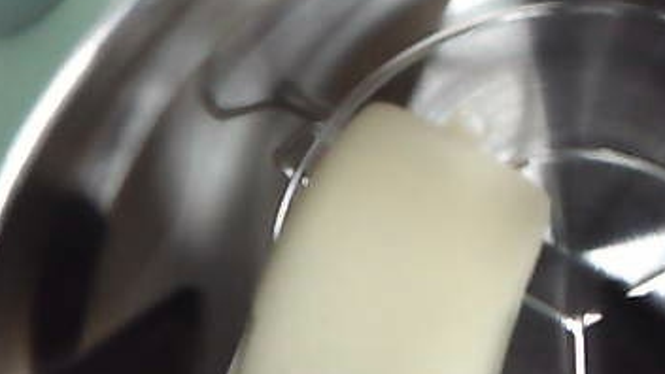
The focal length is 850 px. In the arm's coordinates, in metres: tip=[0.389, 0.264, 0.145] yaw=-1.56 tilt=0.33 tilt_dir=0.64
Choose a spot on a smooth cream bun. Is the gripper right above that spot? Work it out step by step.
Smooth cream bun: pixel (401, 227)
Where the gripper would land: (403, 313)
Gap right in the picture ≈ 0.002 m
Gap up in the picture ≈ 0.016 m
Picture right, in the arm's axes = (cos(yaw), sin(yaw)) = (cos(-1.56), sin(-1.56)) = (0.011, -1.000)
Picture up, in the arm's axes = (-sin(yaw), cos(yaw)) = (1.000, 0.011)
Move = gap right × picture right + gap up × picture up = 0.002 × (0.011, -1.000) + 0.016 × (1.000, 0.011) = (0.016, -0.002) m
New position = tip + move = (0.389, 0.264) + (0.016, -0.002) = (0.405, 0.262) m
Distance to move = √(0.016² + (-0.002)²) = 0.016 m
Lined up (within 0.02 m)? 0.016 < 0.02, so yes
